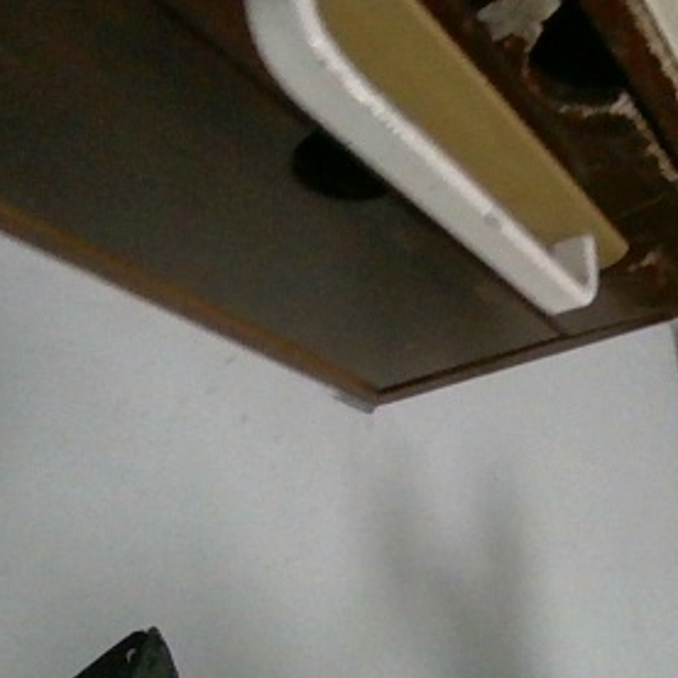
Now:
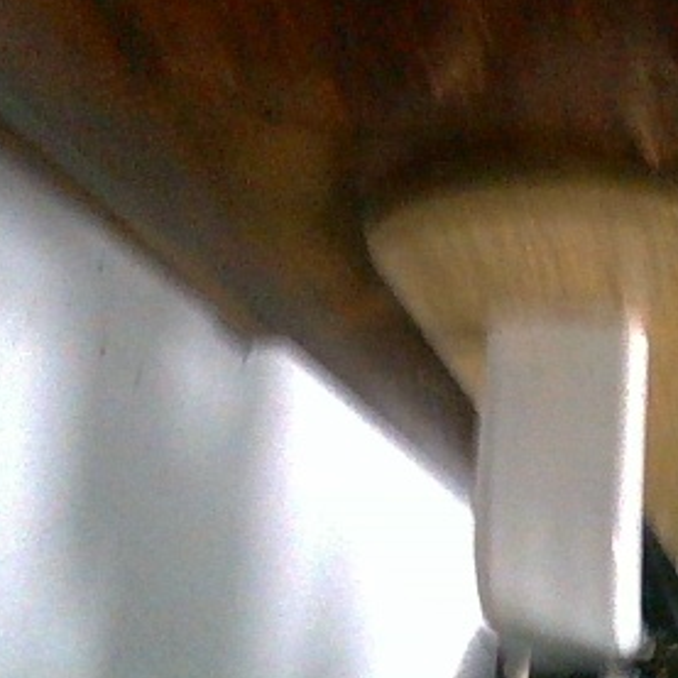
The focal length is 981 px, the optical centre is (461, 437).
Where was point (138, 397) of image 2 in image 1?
[281, 452]
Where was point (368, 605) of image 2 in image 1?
[557, 620]
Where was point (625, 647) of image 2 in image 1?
moved
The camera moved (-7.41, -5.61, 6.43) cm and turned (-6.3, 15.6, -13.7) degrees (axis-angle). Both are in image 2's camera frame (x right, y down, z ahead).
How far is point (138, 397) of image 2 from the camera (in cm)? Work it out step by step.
In image 1: (281, 452)
Lens distortion: small
Corrected for the turn = (281, 452) rotated by (6.3, -15.6, 13.7) degrees = (-2, 259)
Disparity in x = -2 − 138 = -140 px
Pixels from centre = -2 − 461 = -463 px
Depth = (focal length × move right − pixels from centre × move ahead) ÷ disparity = (981 × (-7.41) − (-463) × 6.43) ÷ (-140) = (-7269.21 − (-2977.09)) ÷ (-140) = -4292.12 ÷ (-140) = 30.7 cm
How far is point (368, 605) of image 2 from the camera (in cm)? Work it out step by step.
In image 1: (557, 620)
Lens distortion: small
Corrected for the turn = (557, 620) rotated by (6.3, -15.6, 13.7) degrees = (257, 498)
Disparity in x = 257 − 368 = -111 px
Pixels from centre = 257 − 461 = -204 px
Depth = (focal length × move right − pixels from centre × move ahead) ÷ disparity = (981 × (-7.41) − (-204) × 6.43) ÷ (-111) = (-7269.21 − (-1311.72)) ÷ (-111) = -5957.49 ÷ (-111) = 53.7 cm
